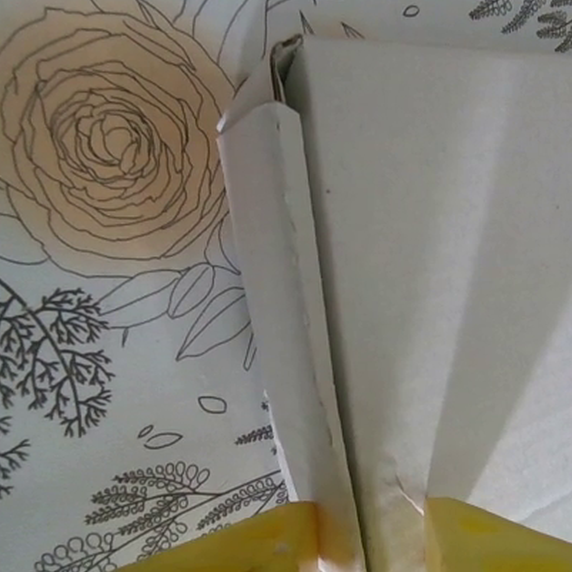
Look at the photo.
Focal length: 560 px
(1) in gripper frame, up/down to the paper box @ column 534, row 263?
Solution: Up by 1.3 inches.
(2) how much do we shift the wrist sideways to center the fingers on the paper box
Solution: Right by 1.3 inches.
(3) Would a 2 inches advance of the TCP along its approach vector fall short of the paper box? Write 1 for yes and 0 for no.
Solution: 0
